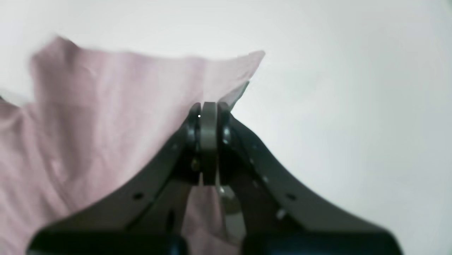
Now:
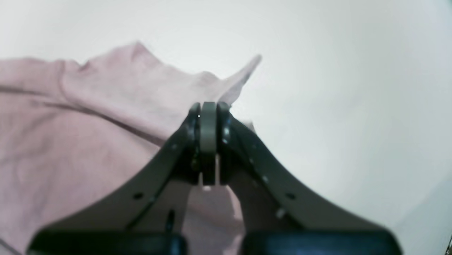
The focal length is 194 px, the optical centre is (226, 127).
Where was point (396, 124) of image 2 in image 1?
out of view
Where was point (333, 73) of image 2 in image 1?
[391, 127]
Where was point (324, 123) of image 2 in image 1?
[379, 204]
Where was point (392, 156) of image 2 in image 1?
out of view
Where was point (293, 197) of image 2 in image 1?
on the gripper
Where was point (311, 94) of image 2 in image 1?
[359, 159]
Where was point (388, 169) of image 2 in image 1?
out of view
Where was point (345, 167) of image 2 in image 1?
out of view
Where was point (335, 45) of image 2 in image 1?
[392, 86]
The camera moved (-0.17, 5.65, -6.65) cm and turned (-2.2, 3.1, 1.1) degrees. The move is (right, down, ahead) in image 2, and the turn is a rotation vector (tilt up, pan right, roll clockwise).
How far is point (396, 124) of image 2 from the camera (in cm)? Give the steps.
Match in image 1: out of view, so can't triangulate
Depth: about 23.2 cm
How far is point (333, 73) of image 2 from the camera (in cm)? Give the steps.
Match in image 1: (391, 127)
Lens distortion: small
Corrected for the turn = (391, 127) rotated by (2.2, -3.1, -1.1) degrees = (374, 117)
Shift in y = 117 - 73 = 44 px
Pixels from centre = 117 - 127 = -10 px
Depth = (focal length * move down - pixels from centre * move ahead) / shift = (194 * 5.65 - (-10) * (-6.65)) / 44 = (1096.1 - 66.5) / 44 = 1029.6 / 44 = 23.4 cm
